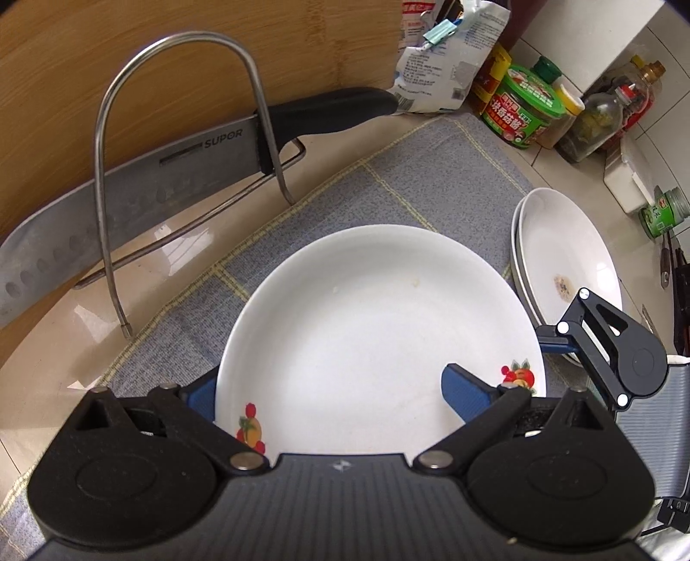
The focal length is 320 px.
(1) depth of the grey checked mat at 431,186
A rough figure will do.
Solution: Approximately 11 inches.
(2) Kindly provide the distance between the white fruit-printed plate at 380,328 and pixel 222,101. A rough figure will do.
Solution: Approximately 6 inches.
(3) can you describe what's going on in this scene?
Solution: a gripper is holding a white dish with little fruit prints over a grey cloth on a kitchen counter. a big knife and a wooden board sit in a metal rack on the left, and more white dishes are on the right. jars, bottles and packets are gathered near the tiled wall at the back.
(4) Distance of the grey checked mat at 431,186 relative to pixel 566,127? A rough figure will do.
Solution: Approximately 12 inches.
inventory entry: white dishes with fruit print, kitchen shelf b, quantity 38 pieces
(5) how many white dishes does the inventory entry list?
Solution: the entry lists 38 pieces.
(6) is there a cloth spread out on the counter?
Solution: yes, there's a grey cloth with thin yellowish lines laid out on it.
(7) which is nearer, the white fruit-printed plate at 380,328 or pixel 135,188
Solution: Pixel 135,188.
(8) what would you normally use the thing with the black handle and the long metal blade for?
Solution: it's a kitchen knife, normally used for cutting and chopping food.
